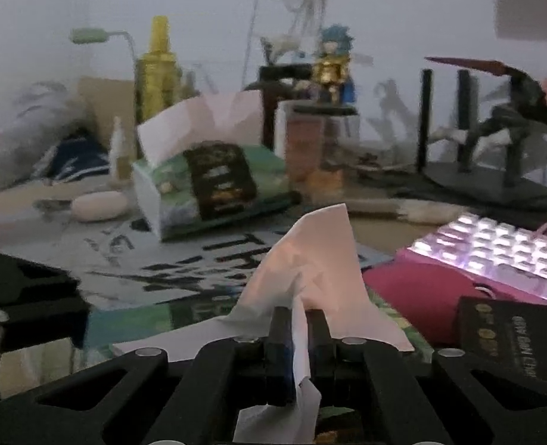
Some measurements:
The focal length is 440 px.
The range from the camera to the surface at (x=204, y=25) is 108.1 cm.
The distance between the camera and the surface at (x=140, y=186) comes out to 42.4 cm.
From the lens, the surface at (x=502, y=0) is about 51.1 cm away.
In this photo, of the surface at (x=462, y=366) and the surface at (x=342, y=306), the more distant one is the surface at (x=342, y=306).
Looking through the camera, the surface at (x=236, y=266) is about 35.1 cm away.
